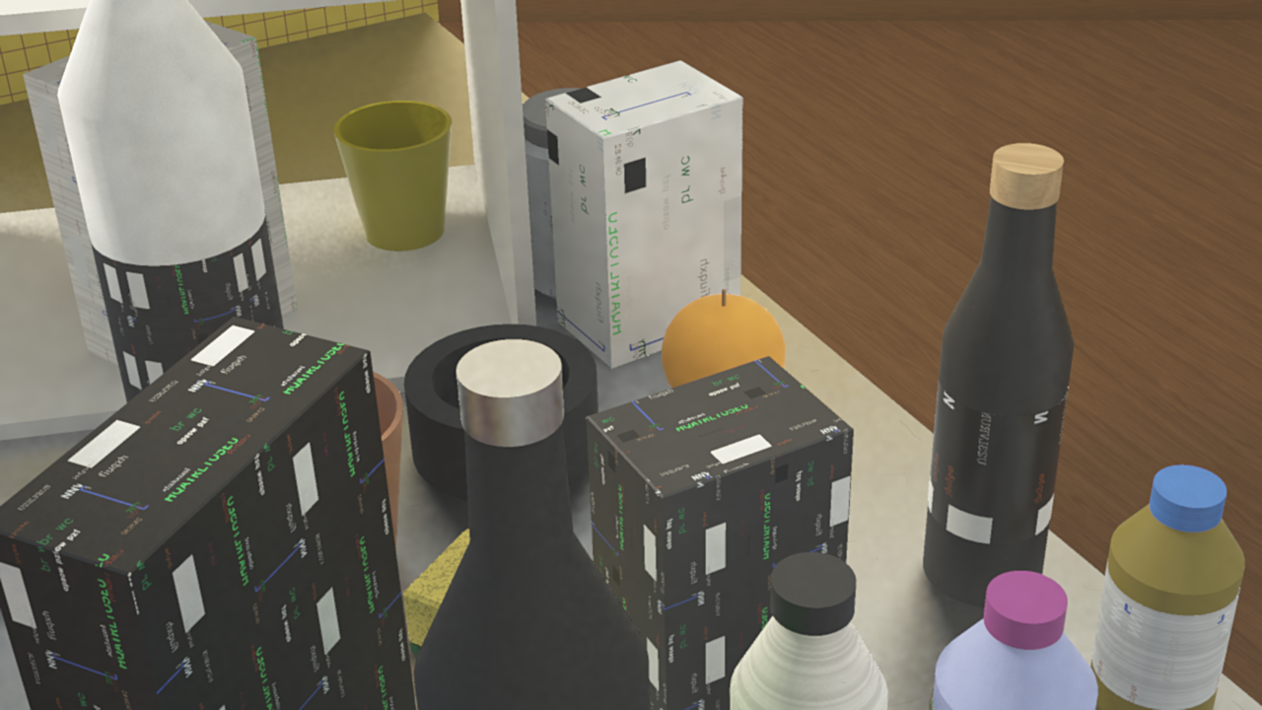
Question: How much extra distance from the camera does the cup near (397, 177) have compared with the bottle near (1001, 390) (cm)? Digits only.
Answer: 32.3

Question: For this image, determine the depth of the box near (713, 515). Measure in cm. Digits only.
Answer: 69.2

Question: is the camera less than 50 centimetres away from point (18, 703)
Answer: No.

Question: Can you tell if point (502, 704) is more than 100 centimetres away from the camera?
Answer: No.

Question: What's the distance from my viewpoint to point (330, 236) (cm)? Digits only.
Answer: 116.0

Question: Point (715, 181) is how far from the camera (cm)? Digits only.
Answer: 101.0

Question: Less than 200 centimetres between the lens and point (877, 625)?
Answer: Yes.

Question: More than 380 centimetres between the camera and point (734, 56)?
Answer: No.

